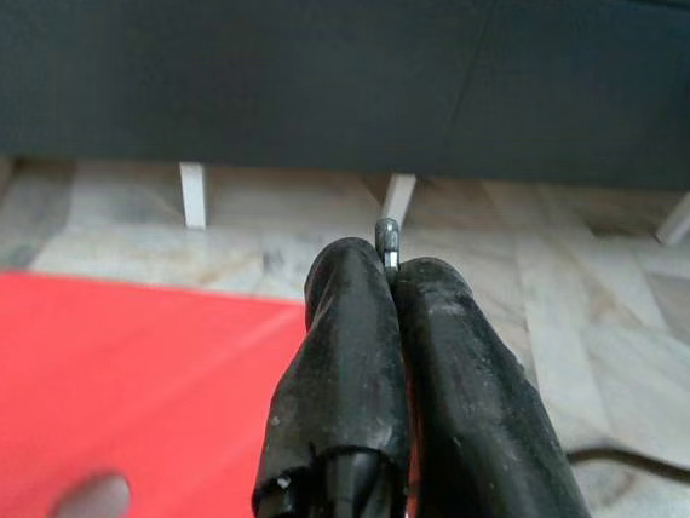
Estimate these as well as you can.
point (74, 214) camera depth: 0.963 metres.
depth reading for point (594, 174): 0.920 metres.
camera-to-point (346, 13) distance: 0.644 metres.
point (402, 512) distance to camera: 0.061 metres.
depth reading for point (165, 298): 0.296 metres.
sensor-to-point (630, 439) distance: 0.808 metres.
